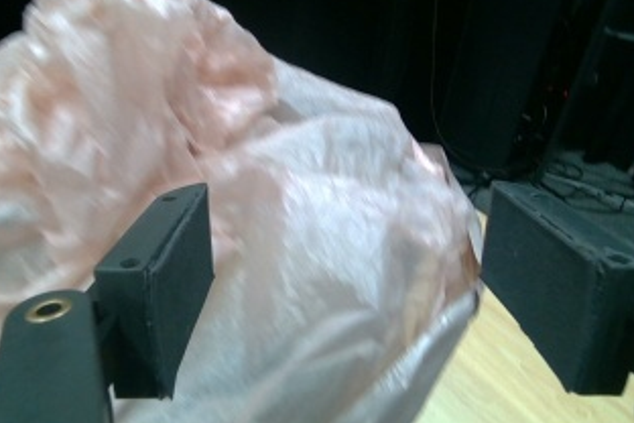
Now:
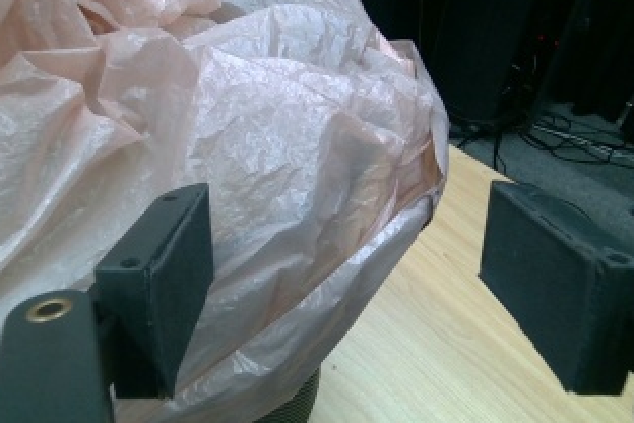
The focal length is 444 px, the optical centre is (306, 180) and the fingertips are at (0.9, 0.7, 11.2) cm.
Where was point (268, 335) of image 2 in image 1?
[348, 416]
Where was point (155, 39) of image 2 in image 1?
[245, 166]
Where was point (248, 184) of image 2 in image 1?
[329, 282]
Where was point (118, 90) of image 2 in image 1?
[216, 206]
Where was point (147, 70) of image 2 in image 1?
[238, 188]
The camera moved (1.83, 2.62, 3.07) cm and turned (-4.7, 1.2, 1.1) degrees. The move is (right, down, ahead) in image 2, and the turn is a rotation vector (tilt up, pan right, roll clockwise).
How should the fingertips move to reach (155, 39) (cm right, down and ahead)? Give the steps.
In image 1: (245, 166)
Lens distortion: small
Corrected for the turn = (245, 166) rotated by (4.7, -1.2, -1.1) degrees = (234, 131)
Parallax in y = 131 - 39 = 92 px
Pixels from centre = 131 - 180 = -49 px
Depth = (focal length * move down - pixels from centre * move ahead) / parallax = (444 * 2.62 - (-49) * 3.07) / 92 = (1163.28 - (-150.43)) / 92 = 1313.71 / 92 = 14.3 cm
Right of the camera = (x - centre x) * depth / focal length = (155 - 306) * 14.3 / 444 = -4.9 cm
Down from the camera = (y - centre y) * depth / focal length = (39 - 180) * 14.3 / 444 = -4.5 cm
From the fingertips = (right, down, depth) - fingertips = (-4.9, -4.5, 14.3) - (0.9, 0.7, 11.2) = (-5.8, -5.2, 3.1) cm
Between the fingers? no
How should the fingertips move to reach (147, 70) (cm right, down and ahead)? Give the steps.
In image 1: (238, 188)
Lens distortion: small
Corrected for the turn = (238, 188) rotated by (4.7, -1.2, -1.1) degrees = (228, 153)
Parallax in y = 153 - 70 = 83 px
Pixels from centre = 153 - 180 = -27 px
Depth = (focal length * move down - pixels from centre * move ahead) / parallax = (444 * 2.62 - (-27) * 3.07) / 83 = (1163.28 - (-82.89)) / 83 = 1246.17 / 83 = 15.0 cm
Right of the camera = (x - centre x) * depth / focal length = (147 - 306) * 15.0 / 444 = -5.4 cm
Down from the camera = (y - centre y) * depth / focal length = (70 - 180) * 15.0 / 444 = -3.7 cm
From the fingertips = (right, down, depth) - fingertips = (-5.4, -3.7, 15.0) - (0.9, 0.7, 11.2) = (-6.3, -4.4, 3.8) cm
Between the fingers? no
